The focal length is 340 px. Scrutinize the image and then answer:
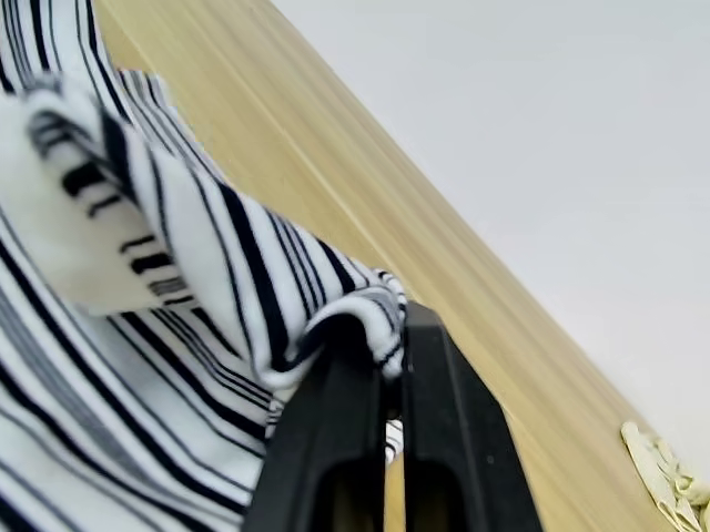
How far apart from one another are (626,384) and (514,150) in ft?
1.394

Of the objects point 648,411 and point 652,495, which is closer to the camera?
point 652,495

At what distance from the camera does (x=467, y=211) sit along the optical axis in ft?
1.916

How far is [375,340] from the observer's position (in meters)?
0.064

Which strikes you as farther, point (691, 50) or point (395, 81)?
point (395, 81)

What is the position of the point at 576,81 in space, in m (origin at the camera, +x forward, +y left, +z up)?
(0.476, -0.304, 0.288)

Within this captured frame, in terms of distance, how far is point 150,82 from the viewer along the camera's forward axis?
25.7 centimetres

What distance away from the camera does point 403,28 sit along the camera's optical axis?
540mm

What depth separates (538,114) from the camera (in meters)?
0.507

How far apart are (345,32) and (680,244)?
0.613 meters

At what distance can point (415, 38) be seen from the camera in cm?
53.9

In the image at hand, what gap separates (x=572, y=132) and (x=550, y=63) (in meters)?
0.103

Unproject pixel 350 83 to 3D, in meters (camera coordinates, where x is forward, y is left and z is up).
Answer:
(0.591, 0.020, 0.351)

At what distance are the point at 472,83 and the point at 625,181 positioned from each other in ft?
0.883

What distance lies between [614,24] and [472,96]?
19.4 cm

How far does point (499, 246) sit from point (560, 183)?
0.128 m

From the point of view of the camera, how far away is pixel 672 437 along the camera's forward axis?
0.539m

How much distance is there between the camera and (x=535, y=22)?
1.565ft

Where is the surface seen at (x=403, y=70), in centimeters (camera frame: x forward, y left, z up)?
(55.9, -6.9, 35.4)

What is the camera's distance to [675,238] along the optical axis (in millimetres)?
475
